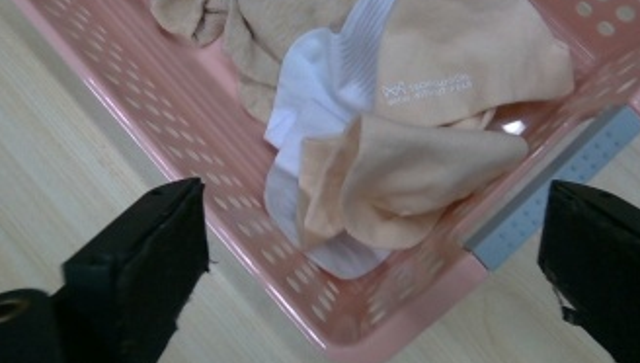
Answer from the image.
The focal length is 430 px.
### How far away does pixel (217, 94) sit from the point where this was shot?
roughly 25.4 centimetres

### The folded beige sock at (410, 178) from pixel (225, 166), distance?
roughly 10.2 centimetres

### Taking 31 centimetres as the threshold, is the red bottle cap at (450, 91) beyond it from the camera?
I don't see a red bottle cap.

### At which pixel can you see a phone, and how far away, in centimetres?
I'd need a view that shows the phone, and this one doesn't.

